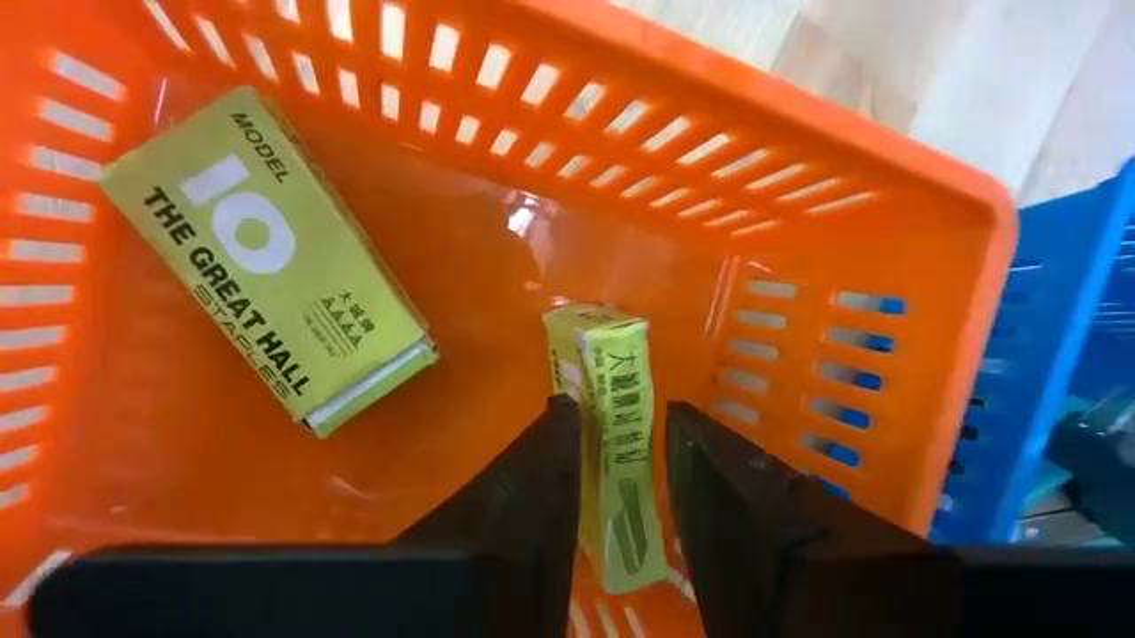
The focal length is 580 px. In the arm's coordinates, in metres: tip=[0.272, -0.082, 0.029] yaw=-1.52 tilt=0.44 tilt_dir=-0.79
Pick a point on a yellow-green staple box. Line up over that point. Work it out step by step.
Yellow-green staple box: at (612, 445)
Where the gripper would land: (625, 424)
Error right in the image ≈ -0.006 m
Error up in the image ≈ -0.002 m
Image right, in the arm's axes = (cos(yaw), sin(yaw)) = (cos(-1.52), sin(-1.52)) = (0.051, -0.999)
Image up, in the arm's axes = (-sin(yaw), cos(yaw)) = (0.999, 0.051)
Move = error right × image right + error up × image up = -0.006 × (0.051, -0.999) + (-0.002) × (0.999, 0.051) = (-0.002, 0.006) m
Target = tip + move = (0.272, -0.082) + (-0.002, 0.006) = (0.270, -0.076) m
Length of the move = √((-0.002)² + 0.006²) = 0.006 m
Lined up before moving (within 0.02 m)? 0.006 < 0.02, so yes
